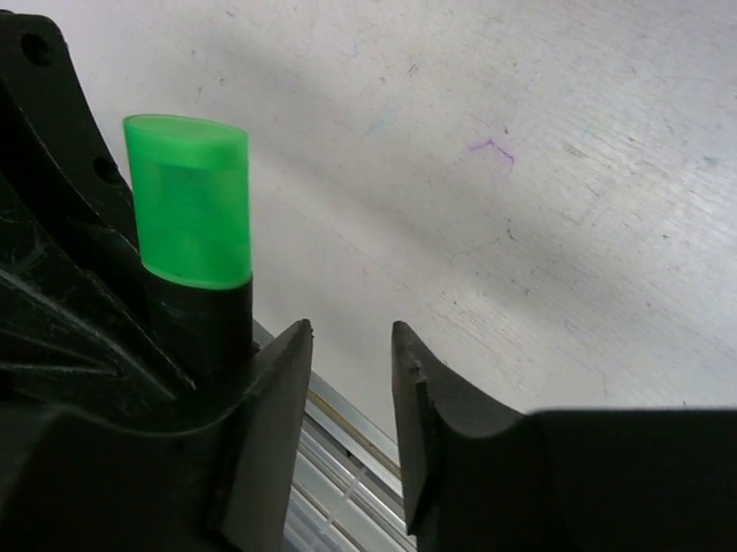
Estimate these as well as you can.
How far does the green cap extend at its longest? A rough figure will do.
0.04 m
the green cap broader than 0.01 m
yes
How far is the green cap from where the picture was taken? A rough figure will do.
0.09 m
